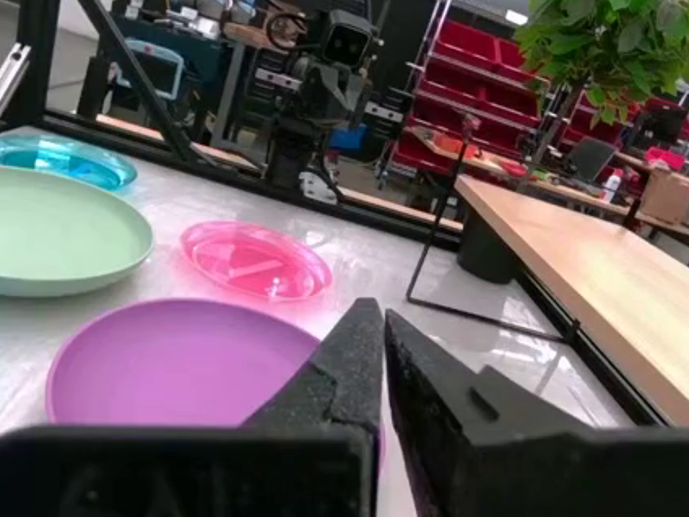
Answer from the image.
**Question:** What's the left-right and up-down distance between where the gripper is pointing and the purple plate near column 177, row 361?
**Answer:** 10.7 cm left; 14.9 cm down

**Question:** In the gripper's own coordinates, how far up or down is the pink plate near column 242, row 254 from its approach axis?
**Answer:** 15.6 cm down

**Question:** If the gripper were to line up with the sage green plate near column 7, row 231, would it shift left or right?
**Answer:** left

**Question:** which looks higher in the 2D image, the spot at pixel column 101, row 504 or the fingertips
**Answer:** the fingertips

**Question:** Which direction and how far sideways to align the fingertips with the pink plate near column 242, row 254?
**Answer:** 9.3 cm left

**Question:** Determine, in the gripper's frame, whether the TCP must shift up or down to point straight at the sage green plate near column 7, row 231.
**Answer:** down

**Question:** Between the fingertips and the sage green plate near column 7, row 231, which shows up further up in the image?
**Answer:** the sage green plate near column 7, row 231

